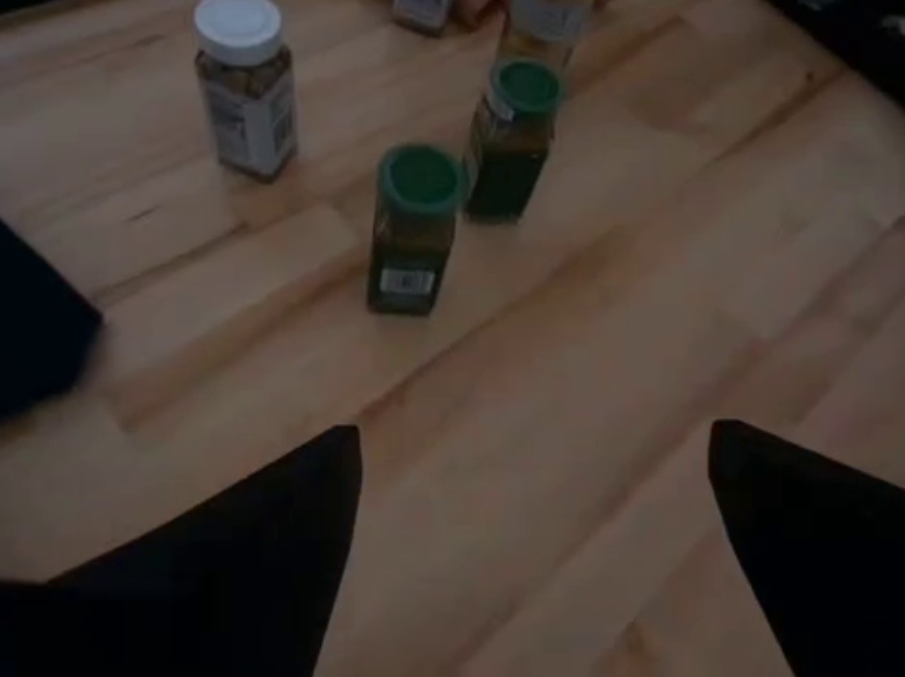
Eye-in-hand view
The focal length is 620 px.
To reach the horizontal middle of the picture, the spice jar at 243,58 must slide right.
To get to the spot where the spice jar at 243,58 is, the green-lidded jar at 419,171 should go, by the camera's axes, 9.7 cm left, 6.7 cm up and 2.0 cm forward.
